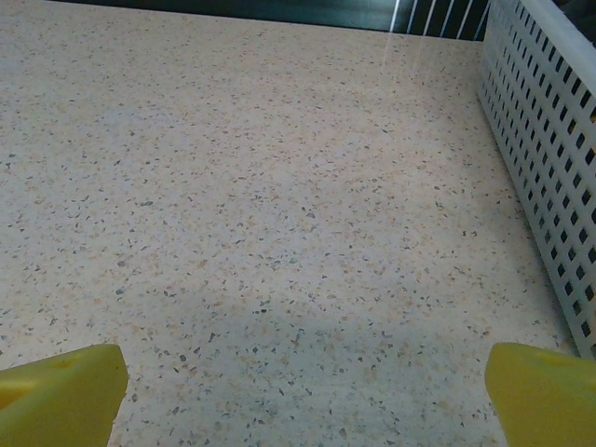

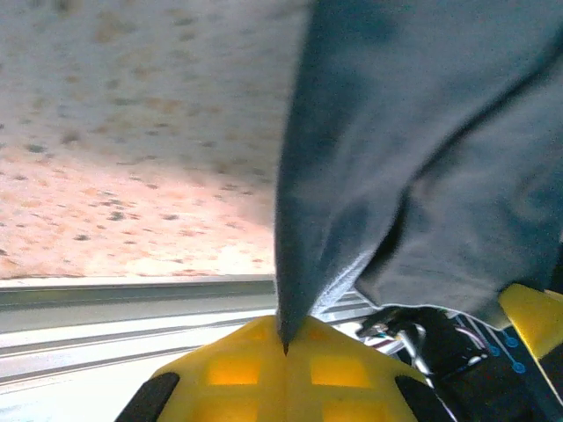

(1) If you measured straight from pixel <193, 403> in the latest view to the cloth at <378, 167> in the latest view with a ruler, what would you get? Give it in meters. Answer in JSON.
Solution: {"value_m": 0.10}
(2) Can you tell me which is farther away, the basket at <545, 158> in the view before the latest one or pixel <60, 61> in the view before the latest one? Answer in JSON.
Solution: {"value": "pixel <60, 61> in the view before the latest one"}
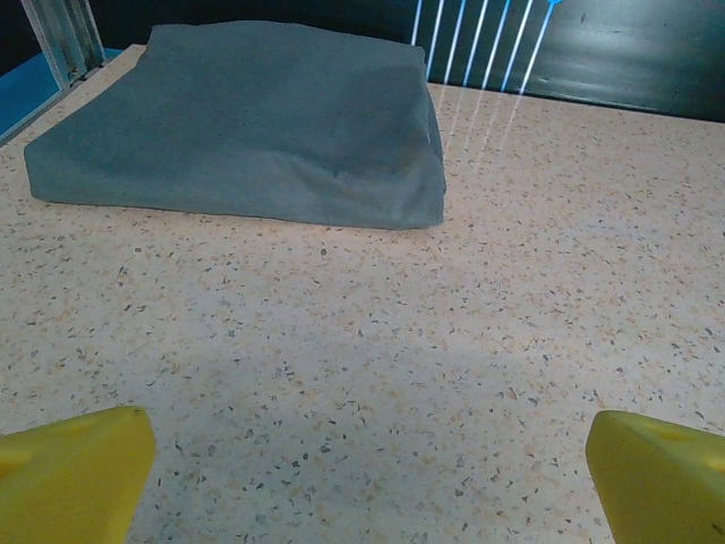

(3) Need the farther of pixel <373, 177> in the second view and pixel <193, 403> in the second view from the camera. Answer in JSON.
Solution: {"value": "pixel <373, 177> in the second view"}
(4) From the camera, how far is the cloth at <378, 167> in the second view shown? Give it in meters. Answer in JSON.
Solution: {"value_m": 0.13}
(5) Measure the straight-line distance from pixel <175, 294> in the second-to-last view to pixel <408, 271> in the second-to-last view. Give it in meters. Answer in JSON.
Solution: {"value_m": 0.13}
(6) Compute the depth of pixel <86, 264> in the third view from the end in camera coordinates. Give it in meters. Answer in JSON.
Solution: {"value_m": 0.19}
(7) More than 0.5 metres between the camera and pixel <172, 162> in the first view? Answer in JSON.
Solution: {"value": false}
